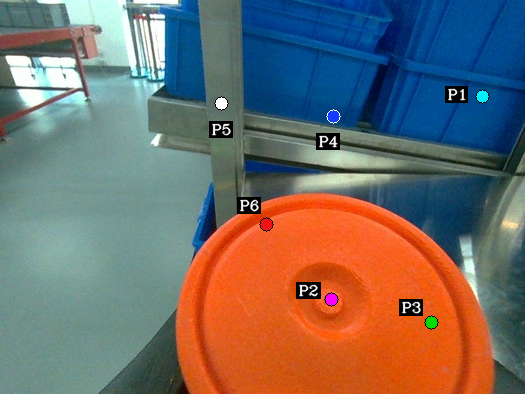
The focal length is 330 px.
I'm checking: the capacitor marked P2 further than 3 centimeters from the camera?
Yes
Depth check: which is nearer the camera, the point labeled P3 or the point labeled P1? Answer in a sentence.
The point labeled P3 is closer.
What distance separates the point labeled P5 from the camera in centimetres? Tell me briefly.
Looks like 58.4 centimeters.
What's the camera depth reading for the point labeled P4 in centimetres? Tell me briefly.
Close to 75.2 centimeters.
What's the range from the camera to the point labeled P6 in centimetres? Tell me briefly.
Roughly 6.9 centimeters.
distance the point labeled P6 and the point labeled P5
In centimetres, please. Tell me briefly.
Roughly 55.3 centimeters.
